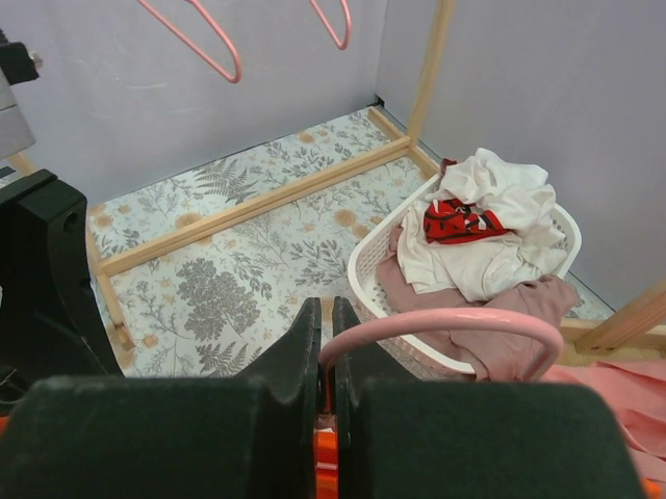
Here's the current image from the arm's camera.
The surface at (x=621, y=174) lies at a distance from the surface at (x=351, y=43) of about 0.544 meters.
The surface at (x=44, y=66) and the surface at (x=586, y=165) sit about 0.795 meters from each other.
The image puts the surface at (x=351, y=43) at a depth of 0.817 meters.
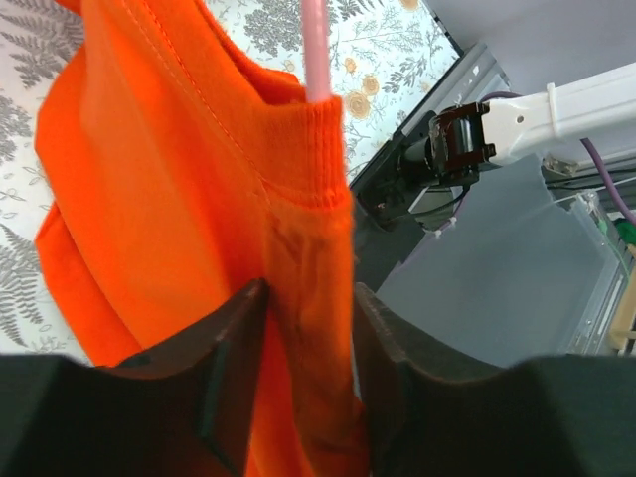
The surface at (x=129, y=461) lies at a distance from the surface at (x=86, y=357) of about 0.373 meters.
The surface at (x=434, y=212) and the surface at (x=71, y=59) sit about 0.476 meters from each other.
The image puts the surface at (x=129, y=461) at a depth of 0.047 meters.
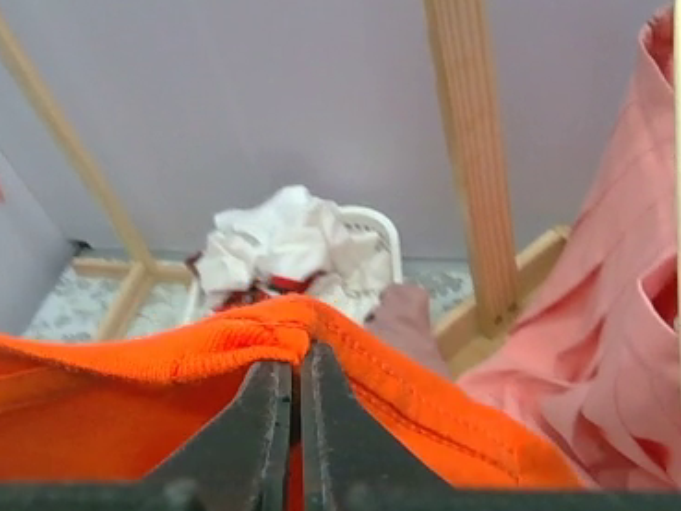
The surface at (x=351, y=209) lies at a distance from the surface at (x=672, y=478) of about 0.439 meters.
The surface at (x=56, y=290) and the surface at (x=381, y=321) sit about 0.540 meters from each other.
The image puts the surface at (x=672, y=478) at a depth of 0.511 meters.
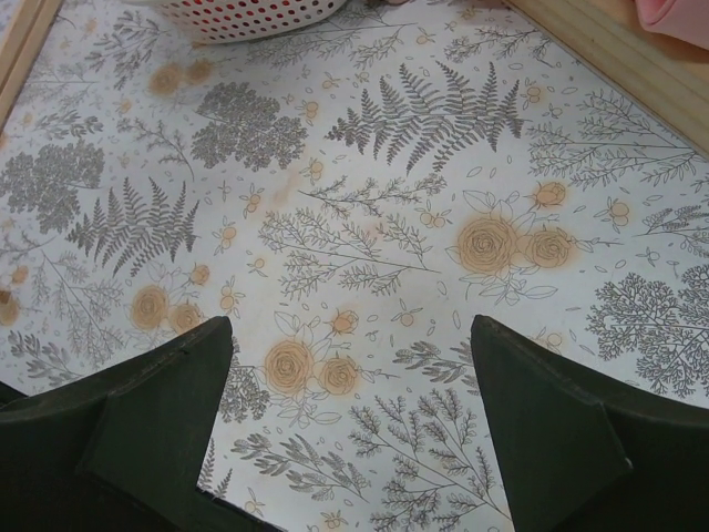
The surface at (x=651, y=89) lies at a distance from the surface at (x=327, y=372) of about 0.290 meters.
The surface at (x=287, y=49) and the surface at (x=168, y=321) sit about 0.273 meters from each other.
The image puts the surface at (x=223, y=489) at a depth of 0.324 meters.
